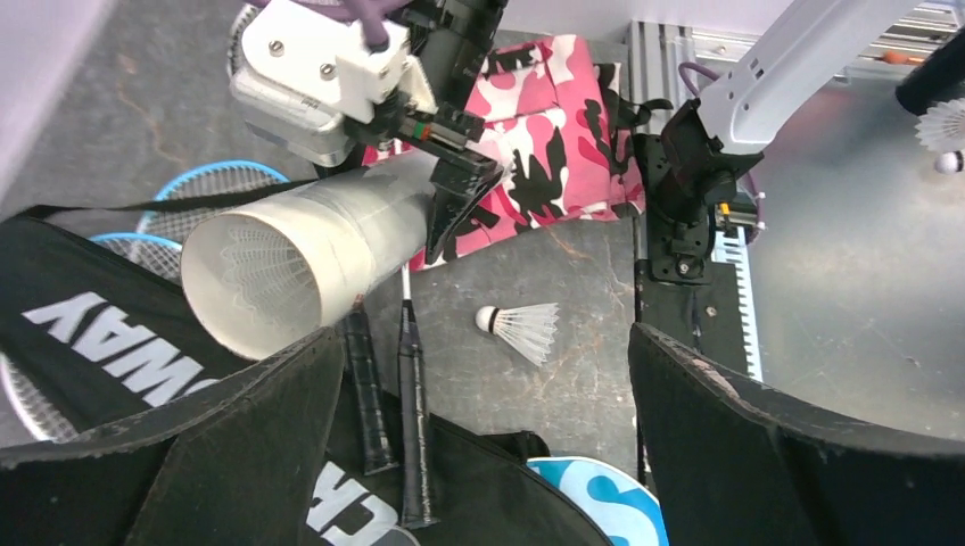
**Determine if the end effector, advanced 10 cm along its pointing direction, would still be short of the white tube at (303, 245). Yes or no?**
no

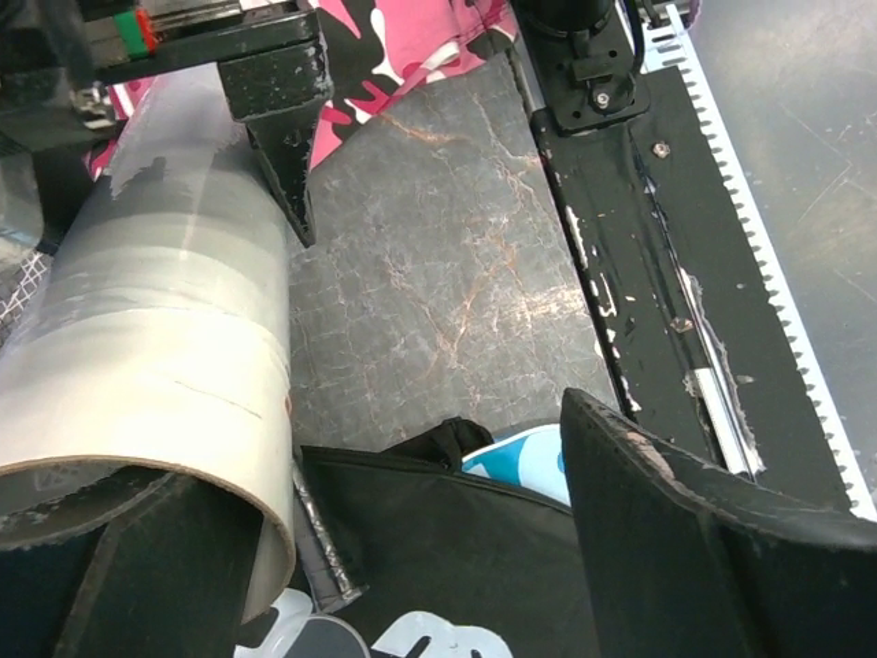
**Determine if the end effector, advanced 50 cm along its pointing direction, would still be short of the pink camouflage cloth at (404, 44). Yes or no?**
no

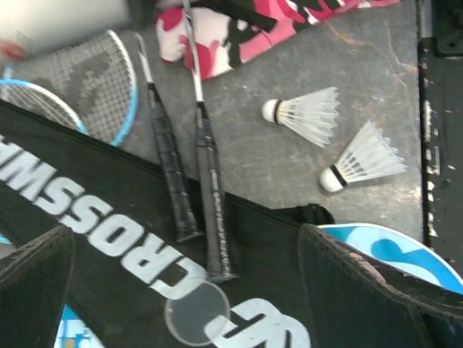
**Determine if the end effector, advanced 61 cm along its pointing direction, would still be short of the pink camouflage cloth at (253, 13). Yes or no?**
no

